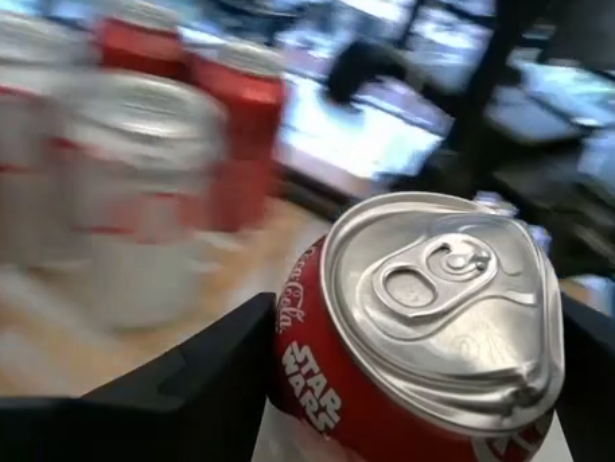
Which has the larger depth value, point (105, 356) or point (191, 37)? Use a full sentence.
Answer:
In this photo, of point (105, 356) and point (191, 37), the more distant one is point (191, 37).
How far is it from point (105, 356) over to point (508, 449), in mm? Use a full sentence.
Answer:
As the crow flies, point (105, 356) to point (508, 449) is 213 millimeters.
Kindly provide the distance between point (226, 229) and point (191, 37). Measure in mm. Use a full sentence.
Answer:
From point (226, 229) to point (191, 37) it is 129 millimeters.
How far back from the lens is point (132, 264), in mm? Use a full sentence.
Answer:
The distance from the camera to point (132, 264) is 206 millimeters.
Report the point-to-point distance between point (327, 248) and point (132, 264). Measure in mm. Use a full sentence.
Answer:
Point (327, 248) and point (132, 264) sit about 146 millimeters from each other.
